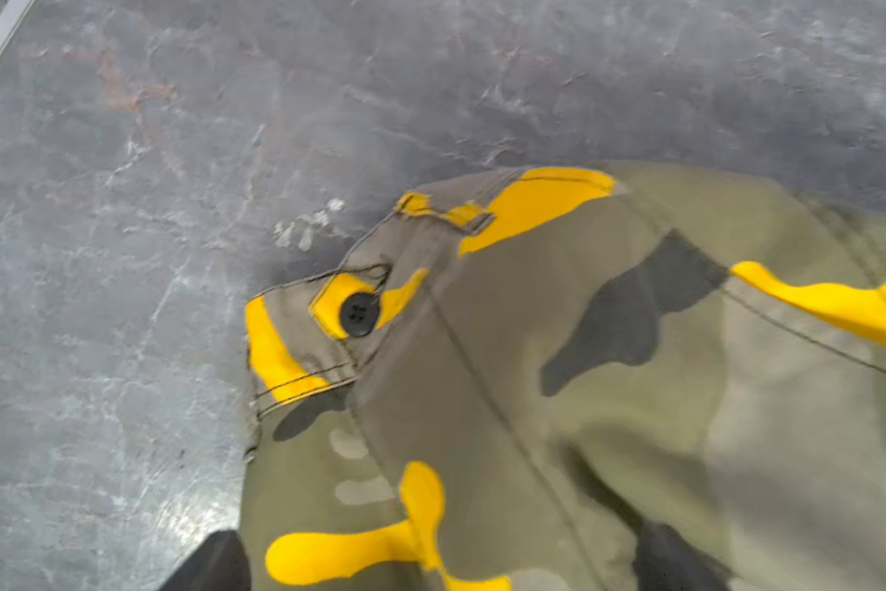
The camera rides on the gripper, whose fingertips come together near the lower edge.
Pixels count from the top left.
Tell me whether the buttoned waistband at (360, 313) sits left of the fingers.
Yep.
How far ahead of the fingertips is the buttoned waistband at (360, 313), measured along the gripper's pointing direction? [mm] Leave out the unit.
131
